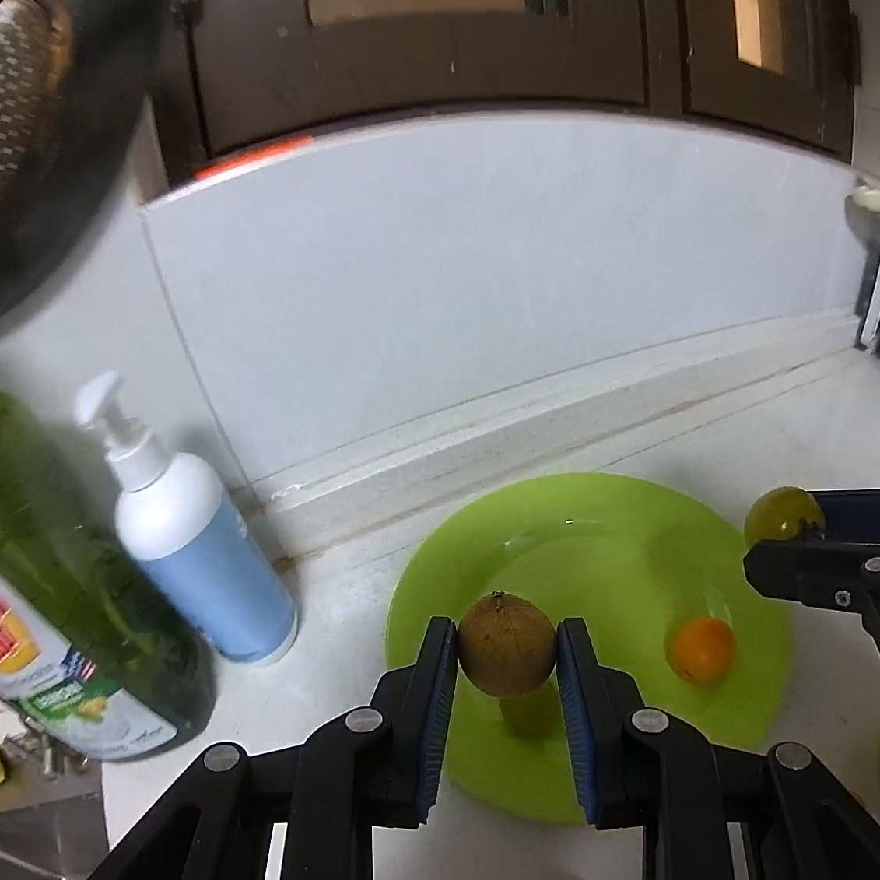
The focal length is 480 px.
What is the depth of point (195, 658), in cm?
23.0
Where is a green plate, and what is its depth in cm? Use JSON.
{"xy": [629, 555], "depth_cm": 28.7}
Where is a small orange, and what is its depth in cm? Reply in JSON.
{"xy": [703, 650], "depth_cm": 21.1}
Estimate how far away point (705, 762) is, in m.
0.065
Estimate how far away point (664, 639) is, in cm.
24.5
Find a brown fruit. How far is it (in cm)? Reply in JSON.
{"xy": [504, 632], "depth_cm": 11.1}
